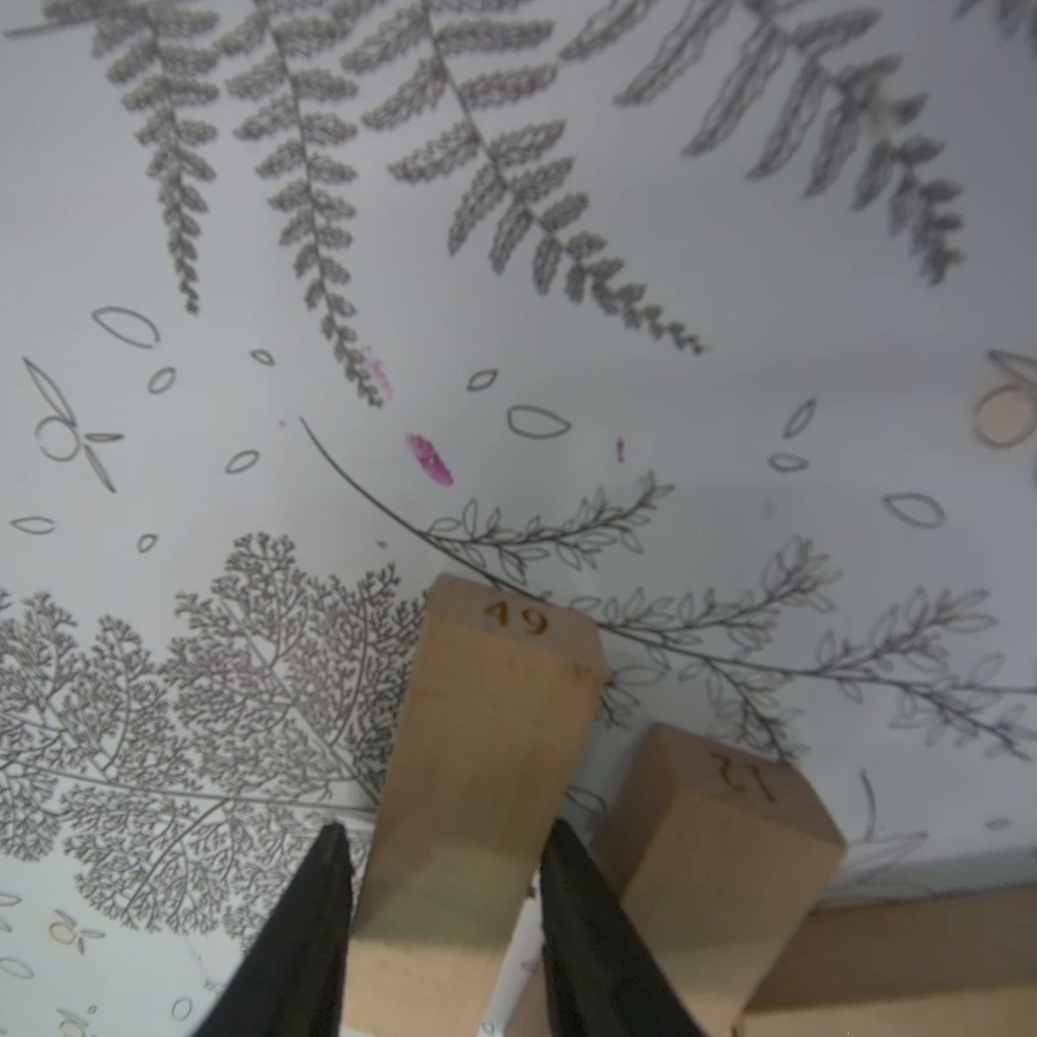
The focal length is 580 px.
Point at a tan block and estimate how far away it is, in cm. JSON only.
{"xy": [507, 671], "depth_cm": 7.7}
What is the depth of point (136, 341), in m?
0.084
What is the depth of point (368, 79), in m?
0.072
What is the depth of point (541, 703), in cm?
7.7
